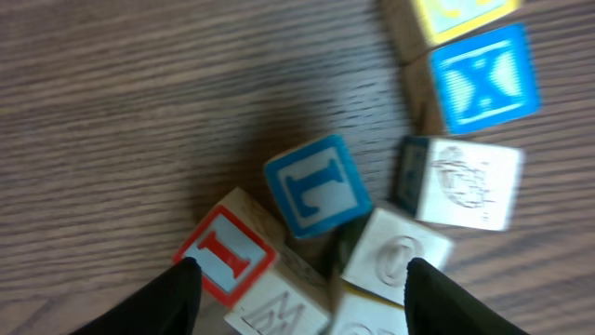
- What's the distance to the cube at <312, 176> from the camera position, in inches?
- Estimated at 4.1 inches.
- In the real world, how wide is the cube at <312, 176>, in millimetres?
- I'd say 30 millimetres.
